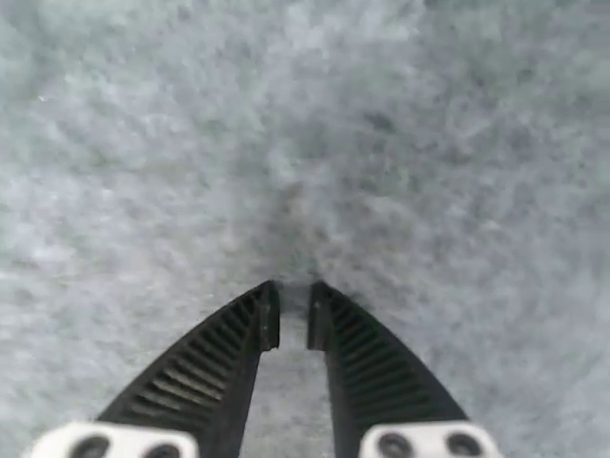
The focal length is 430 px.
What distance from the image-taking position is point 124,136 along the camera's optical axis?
101 mm

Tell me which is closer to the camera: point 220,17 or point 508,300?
point 220,17

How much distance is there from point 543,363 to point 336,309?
64 millimetres

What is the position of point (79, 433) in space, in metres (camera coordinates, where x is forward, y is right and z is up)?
(0.071, -0.036, -0.034)

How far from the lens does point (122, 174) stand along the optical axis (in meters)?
0.105

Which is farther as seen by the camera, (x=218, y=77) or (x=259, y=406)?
(x=259, y=406)

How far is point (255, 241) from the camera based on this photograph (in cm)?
11.1

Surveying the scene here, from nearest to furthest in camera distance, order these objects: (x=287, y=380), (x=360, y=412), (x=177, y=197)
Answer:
(x=360, y=412) → (x=177, y=197) → (x=287, y=380)

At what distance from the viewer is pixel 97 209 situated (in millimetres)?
109

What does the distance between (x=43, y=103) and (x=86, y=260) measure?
4.0 cm

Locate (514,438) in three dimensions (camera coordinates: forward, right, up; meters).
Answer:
(0.135, 0.067, -0.067)

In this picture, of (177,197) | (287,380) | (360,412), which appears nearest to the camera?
(360,412)

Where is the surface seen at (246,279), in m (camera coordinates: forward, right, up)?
(0.116, -0.014, -0.015)

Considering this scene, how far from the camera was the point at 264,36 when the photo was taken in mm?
91

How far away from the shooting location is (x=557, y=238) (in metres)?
0.107

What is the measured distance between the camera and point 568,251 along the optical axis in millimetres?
109

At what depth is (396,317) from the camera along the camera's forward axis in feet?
0.390

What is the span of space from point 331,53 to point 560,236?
7.1cm

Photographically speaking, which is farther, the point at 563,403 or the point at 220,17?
the point at 563,403

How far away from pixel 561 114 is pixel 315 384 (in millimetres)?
95

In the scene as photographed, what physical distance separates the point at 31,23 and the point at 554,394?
165 mm

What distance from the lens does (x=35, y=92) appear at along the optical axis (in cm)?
9.8

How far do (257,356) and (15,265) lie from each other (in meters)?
0.070
